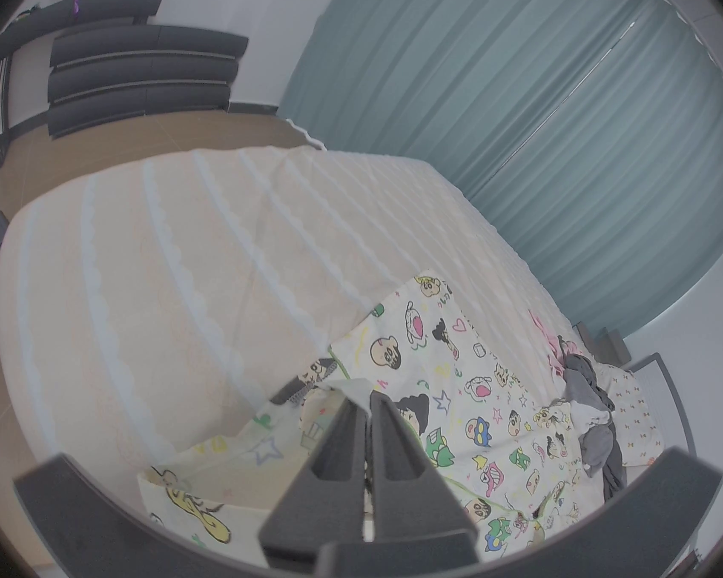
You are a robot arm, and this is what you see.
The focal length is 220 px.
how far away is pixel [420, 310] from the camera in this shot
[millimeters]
About 311 mm
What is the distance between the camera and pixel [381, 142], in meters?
About 1.341 m
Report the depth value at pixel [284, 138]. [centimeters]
About 141.6 cm
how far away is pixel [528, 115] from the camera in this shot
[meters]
About 0.826 m
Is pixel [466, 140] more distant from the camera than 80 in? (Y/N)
N
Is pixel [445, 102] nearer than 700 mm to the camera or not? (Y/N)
N
